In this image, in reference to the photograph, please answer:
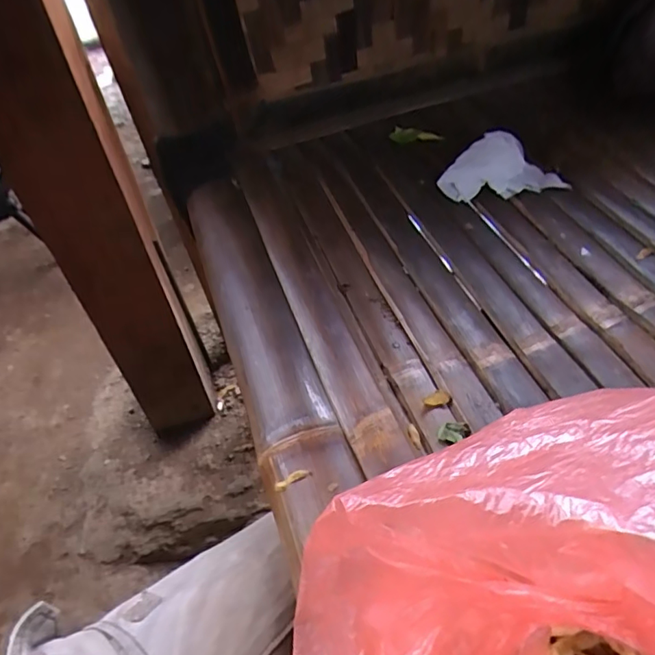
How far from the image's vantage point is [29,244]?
1.37m

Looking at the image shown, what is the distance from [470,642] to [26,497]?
38.17 inches

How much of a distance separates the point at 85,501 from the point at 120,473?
7.2cm

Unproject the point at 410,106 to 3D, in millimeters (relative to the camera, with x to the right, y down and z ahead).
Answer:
(98, -260, 609)

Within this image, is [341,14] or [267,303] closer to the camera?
[267,303]

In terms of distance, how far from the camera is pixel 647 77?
1.767 feet

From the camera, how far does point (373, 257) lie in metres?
0.44

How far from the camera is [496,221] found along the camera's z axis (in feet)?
1.53

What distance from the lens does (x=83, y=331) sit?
1.16 m

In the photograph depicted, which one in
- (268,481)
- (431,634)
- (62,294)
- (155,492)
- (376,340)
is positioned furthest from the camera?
(62,294)

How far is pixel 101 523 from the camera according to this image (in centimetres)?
87.5

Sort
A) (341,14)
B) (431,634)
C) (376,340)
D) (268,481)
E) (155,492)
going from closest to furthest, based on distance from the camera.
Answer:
(431,634)
(268,481)
(376,340)
(341,14)
(155,492)

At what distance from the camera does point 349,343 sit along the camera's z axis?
1.223 feet

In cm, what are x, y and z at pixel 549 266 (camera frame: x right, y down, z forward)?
(18.0, -4.9, 42.0)

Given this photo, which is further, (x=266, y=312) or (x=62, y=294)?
(x=62, y=294)

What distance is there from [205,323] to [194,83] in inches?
21.87

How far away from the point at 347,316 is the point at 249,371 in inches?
3.34

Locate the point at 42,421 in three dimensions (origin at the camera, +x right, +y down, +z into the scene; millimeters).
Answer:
(-561, 186, 1020)

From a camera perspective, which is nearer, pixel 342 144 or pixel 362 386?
pixel 362 386

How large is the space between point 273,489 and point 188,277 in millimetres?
970

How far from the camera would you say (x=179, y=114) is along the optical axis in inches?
26.42

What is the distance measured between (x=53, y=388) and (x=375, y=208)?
895 mm

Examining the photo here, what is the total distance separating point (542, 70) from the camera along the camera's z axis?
649mm
